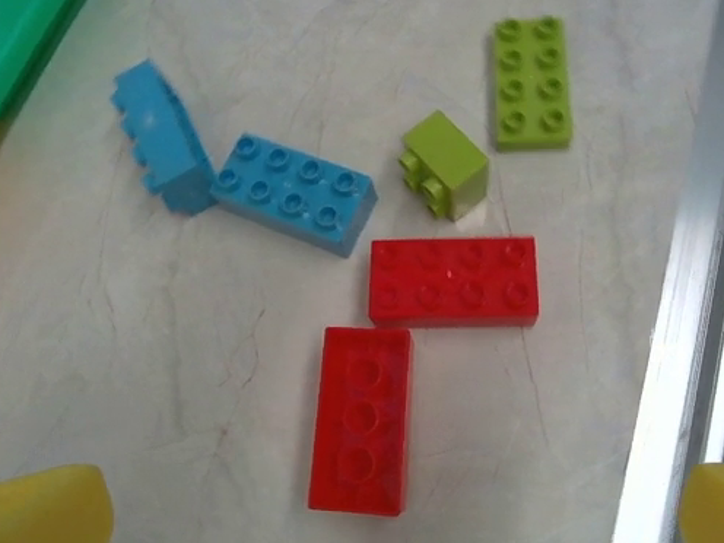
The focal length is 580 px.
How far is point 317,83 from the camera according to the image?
10.97 inches

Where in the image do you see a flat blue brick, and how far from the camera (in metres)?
(294, 190), 0.238 metres

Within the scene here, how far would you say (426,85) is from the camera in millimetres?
268

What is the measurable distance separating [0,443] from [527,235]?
239 mm

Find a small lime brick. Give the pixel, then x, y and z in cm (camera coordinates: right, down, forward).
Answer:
[445, 164], at (3.2, -4.1, 21.8)

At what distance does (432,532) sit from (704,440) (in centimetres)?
10.6

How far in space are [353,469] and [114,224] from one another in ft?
0.54

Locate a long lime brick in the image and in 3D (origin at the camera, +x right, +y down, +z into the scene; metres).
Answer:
[533, 83], at (0.075, -0.082, 0.248)

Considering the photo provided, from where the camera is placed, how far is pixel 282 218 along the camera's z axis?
0.778 feet

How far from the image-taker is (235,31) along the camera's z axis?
11.72 inches

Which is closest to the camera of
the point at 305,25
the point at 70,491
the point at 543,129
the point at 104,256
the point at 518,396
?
the point at 70,491

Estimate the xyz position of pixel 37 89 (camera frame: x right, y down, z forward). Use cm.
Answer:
(-17.0, -9.5, 30.7)

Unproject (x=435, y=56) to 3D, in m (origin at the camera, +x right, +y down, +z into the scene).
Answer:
(0.035, -0.103, 0.272)

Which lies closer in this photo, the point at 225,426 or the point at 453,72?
the point at 225,426

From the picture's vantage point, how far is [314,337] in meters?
0.24

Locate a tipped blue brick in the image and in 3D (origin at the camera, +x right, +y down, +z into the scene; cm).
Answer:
(158, 132), at (-8.6, -5.9, 24.6)

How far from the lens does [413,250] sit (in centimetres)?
22.3

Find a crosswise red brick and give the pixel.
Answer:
(454, 280)

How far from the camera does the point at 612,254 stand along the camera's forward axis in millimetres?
227

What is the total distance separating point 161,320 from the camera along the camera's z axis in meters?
0.25

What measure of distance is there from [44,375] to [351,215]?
5.97 inches

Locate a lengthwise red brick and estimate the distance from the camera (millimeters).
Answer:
[359,421], 203 millimeters

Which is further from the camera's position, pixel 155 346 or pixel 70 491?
pixel 155 346
